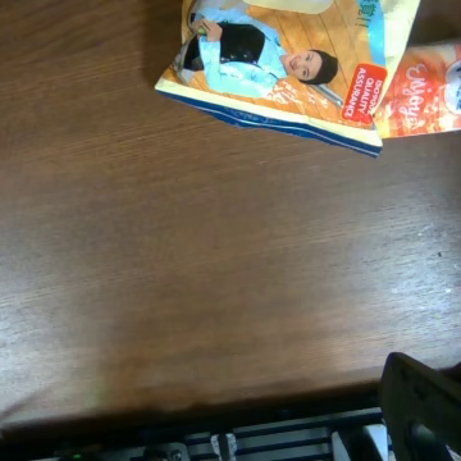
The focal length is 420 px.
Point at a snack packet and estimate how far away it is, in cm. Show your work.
Location: (282, 68)
Opposite edges: (182, 30), (390, 77)
Size in pixels = sqrt((390 - 182)^2 + (77 - 30)^2) = 213 px
Real size: about 11.4 cm
Distance = focal length * real size / size in pixels = 420 * 11.4 / 213 = 22.5 cm
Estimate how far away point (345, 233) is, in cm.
31.0
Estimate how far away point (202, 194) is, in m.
0.303
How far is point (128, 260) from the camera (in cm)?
32.7
